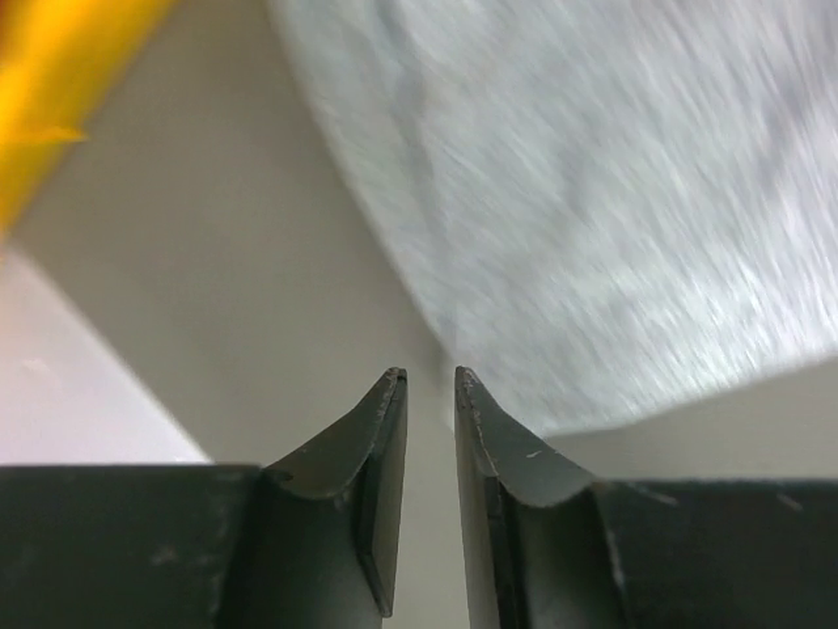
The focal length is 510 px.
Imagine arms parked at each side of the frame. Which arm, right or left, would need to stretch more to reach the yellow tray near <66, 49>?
right

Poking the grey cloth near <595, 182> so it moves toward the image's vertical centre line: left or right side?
right

